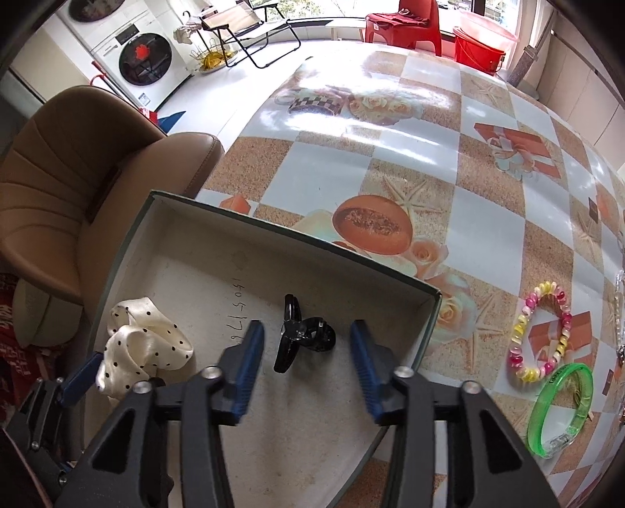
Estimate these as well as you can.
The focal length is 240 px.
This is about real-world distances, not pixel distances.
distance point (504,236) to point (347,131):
5.8 in
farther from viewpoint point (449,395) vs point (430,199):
Point (430,199)
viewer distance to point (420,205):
5.8 in
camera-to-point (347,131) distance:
6.9 in
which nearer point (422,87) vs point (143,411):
Point (143,411)
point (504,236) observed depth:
5.0 in
